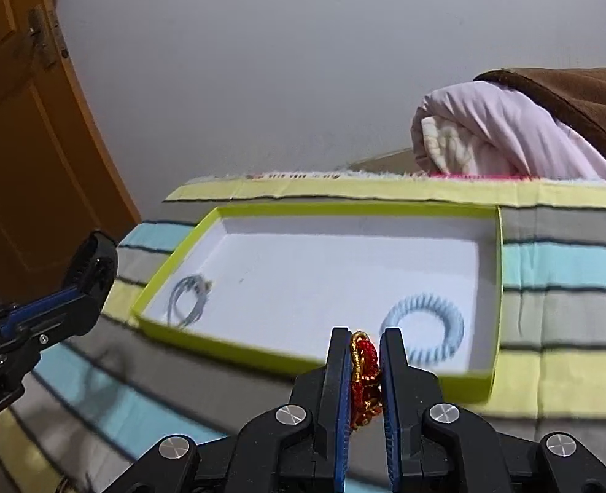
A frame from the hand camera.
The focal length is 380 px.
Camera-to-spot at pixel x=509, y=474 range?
The camera is 5.2cm from the spot at pixel x=509, y=474.
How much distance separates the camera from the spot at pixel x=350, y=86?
The spot at pixel x=350, y=86 sits about 119.6cm away.
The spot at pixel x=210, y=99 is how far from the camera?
I'd estimate 119.7cm.
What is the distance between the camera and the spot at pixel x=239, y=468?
It's 5.8cm away.
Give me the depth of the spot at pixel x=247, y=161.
Around 134.3cm.
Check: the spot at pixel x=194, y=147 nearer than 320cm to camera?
Yep.
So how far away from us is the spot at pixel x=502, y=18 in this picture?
Roughly 103.4cm.
